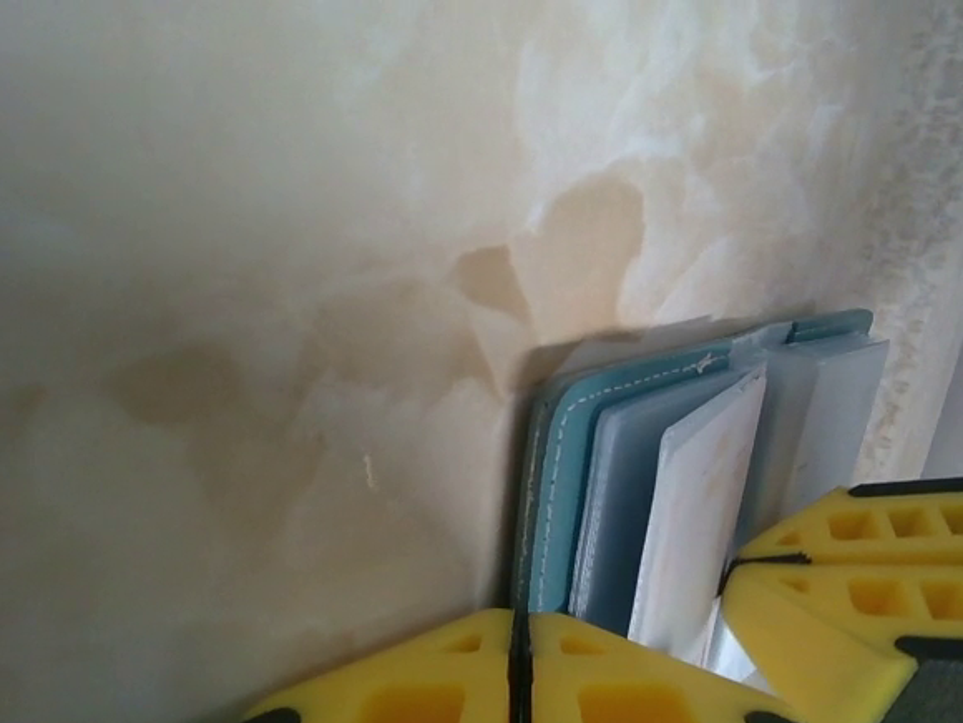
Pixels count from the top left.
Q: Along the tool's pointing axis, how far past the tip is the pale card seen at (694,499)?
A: 2.8 cm ahead.
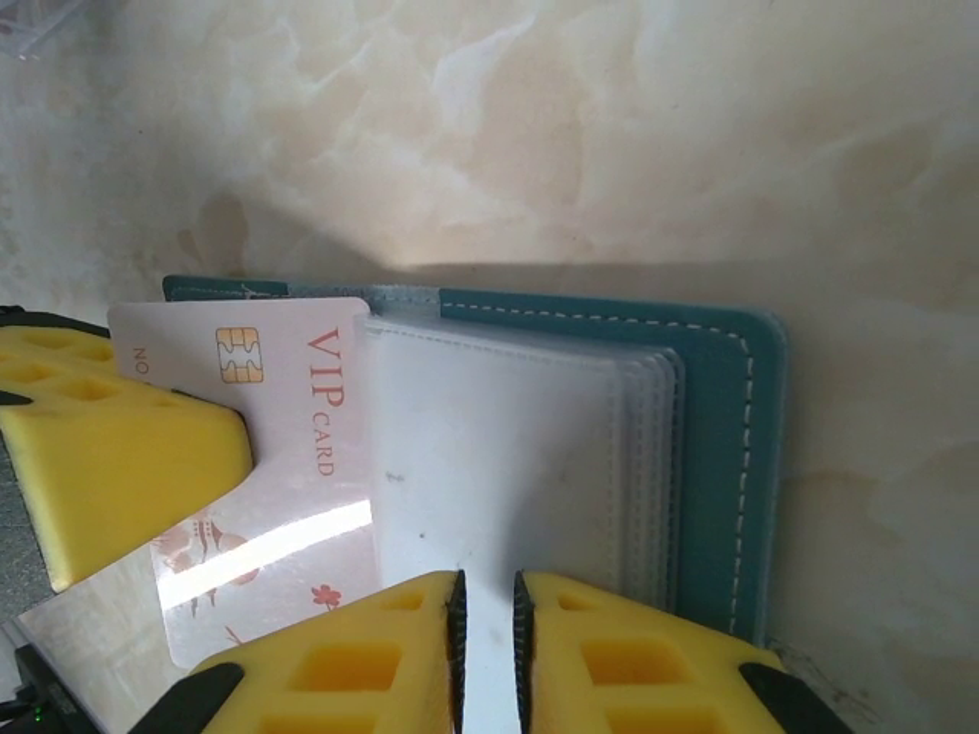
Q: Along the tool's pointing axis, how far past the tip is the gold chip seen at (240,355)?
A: 4.0 cm ahead.
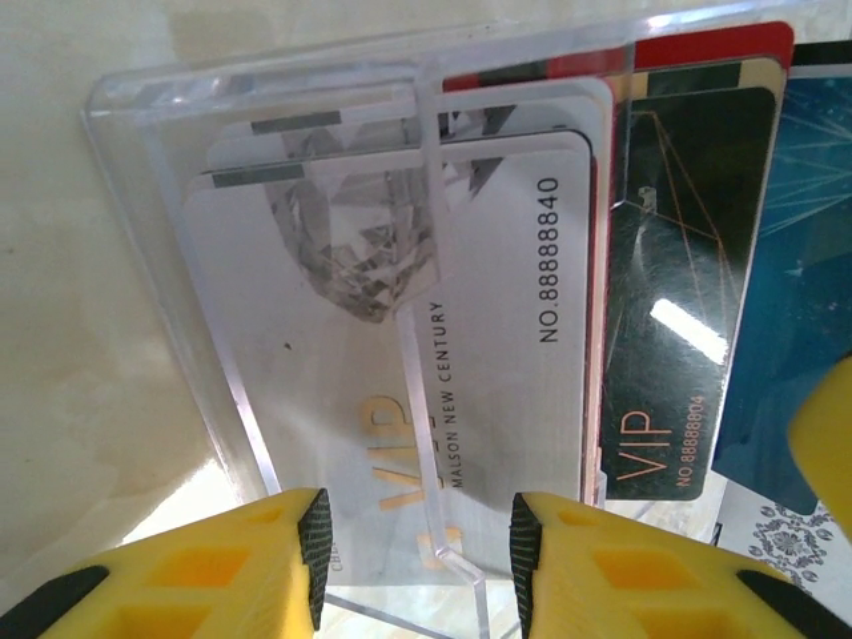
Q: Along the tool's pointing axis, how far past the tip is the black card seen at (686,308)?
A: 1.6 cm ahead.
